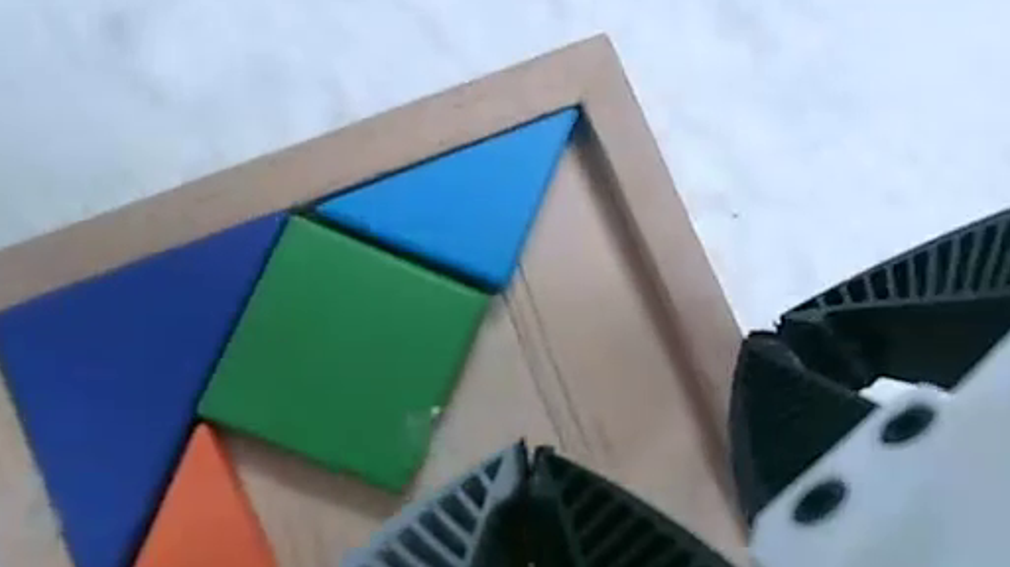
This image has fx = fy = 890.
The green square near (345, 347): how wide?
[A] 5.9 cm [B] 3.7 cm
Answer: B
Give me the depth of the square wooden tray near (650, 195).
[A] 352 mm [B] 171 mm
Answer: B
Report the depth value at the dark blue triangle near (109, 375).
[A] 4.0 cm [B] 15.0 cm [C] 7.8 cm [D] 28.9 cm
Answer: B
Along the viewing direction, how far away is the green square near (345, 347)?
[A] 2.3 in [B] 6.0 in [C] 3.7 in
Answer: B
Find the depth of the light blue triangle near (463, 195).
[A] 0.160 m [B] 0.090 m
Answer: A
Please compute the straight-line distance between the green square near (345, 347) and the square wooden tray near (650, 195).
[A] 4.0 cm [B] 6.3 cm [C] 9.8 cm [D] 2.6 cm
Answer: B
